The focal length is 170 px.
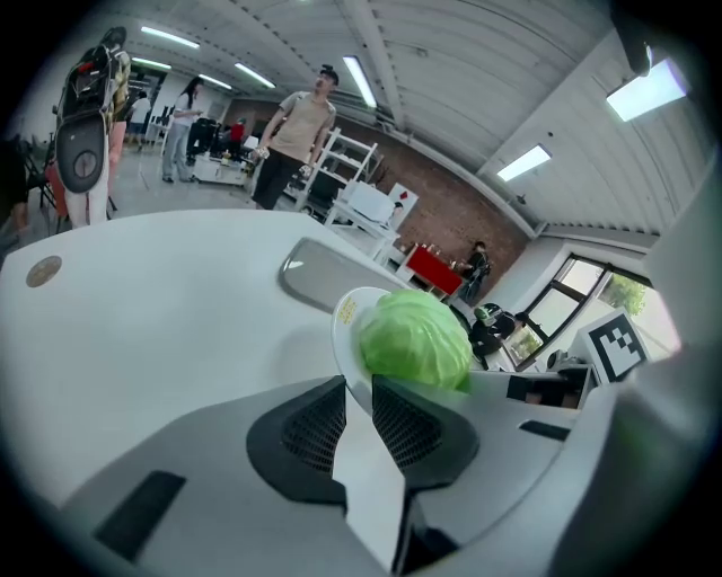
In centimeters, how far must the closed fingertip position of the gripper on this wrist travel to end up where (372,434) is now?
10.4

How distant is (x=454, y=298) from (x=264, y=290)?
4.020 meters

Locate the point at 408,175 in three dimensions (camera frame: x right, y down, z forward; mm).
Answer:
(1074, -2522, 3237)

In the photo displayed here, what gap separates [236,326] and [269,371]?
0.205ft

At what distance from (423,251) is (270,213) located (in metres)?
3.244

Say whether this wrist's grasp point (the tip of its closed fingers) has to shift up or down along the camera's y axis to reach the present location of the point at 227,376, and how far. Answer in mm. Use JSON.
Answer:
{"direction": "down", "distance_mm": 24}

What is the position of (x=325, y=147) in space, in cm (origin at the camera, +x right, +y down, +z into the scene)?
(-75.5, -316.2, 306.3)

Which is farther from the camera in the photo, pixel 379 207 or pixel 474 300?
pixel 474 300

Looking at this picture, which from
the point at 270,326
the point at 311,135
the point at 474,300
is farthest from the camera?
the point at 474,300

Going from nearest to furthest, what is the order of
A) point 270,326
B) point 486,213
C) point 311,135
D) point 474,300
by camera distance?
point 270,326
point 311,135
point 486,213
point 474,300

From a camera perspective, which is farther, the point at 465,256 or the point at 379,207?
the point at 465,256

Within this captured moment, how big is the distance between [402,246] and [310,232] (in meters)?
3.539

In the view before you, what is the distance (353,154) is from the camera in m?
3.424

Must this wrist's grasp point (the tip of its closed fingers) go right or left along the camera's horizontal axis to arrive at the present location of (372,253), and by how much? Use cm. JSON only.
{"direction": "right", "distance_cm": 10.0}

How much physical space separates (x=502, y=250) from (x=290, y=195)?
5012mm

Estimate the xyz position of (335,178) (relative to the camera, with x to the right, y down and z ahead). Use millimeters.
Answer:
(-500, -2317, 3141)

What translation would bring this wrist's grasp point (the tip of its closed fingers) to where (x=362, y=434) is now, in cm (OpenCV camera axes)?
(-0.5, 9.3, 3.2)

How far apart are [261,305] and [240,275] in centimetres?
6.4

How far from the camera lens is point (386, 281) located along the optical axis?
19.48 inches

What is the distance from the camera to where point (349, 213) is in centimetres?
133.6

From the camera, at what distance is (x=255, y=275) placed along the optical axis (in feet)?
0.767

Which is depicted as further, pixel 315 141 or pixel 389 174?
pixel 389 174

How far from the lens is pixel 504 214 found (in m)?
2.828

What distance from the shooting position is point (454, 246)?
3.388 metres

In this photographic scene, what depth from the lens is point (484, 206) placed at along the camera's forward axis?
2.934 meters

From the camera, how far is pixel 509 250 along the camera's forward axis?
9.861 feet

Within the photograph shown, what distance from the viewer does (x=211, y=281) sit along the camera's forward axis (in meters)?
0.179
